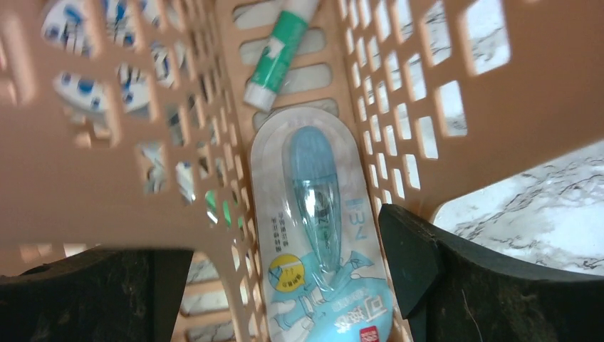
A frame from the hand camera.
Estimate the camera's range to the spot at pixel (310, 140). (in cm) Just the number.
19.9
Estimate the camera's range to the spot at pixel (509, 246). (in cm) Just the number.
21.7
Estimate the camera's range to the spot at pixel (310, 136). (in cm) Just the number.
20.0
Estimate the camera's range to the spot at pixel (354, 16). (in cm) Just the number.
18.0
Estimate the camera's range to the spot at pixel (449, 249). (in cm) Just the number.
8.8
